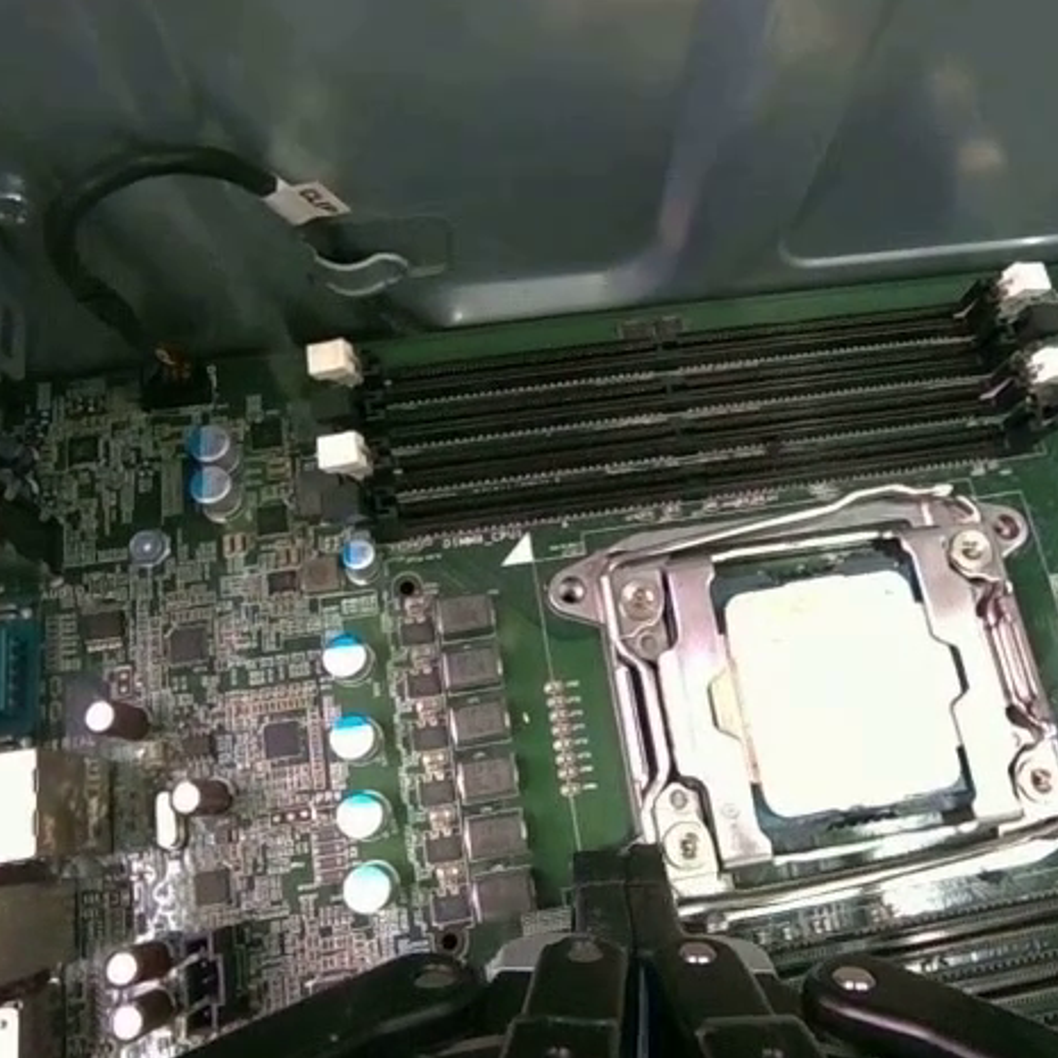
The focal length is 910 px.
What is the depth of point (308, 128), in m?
0.144
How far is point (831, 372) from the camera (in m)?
0.197
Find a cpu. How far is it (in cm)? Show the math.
Pixel: (842, 688)
Edge pixels: (830, 576), (866, 806)
Size in pixels = sqrt((866 - 830)**2 + (806 - 576)**2) = 233 px
Real size ~ 4.3 cm
Distance from the camera = focal length * real size / size in pixels = 910 * 4.3 / 233 = 16.8 cm
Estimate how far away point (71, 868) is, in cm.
15.8
